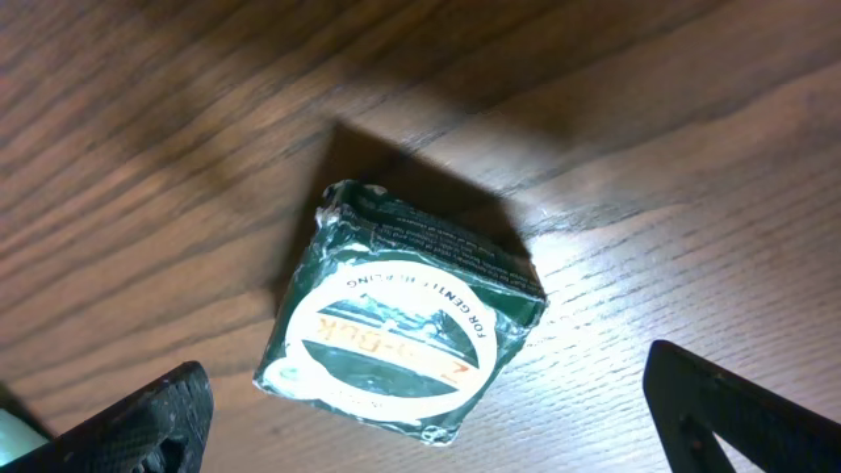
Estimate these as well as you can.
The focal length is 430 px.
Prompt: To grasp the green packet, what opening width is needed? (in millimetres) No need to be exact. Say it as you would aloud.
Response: sixty millimetres

